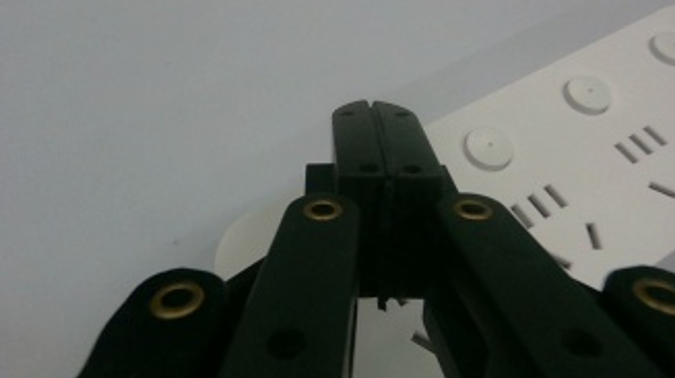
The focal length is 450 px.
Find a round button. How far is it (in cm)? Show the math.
Location: (585, 93)
Edge pixels: (564, 96), (609, 96)
Span in pixels = 609 - 564 = 45 px
Real span ≈ 1.5 cm
Depth = focal length * real span / span in pixels = 450 * 1.5 / 45 = 15.0 cm
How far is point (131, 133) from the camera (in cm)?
17.9
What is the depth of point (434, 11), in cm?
21.6
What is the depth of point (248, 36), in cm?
20.7
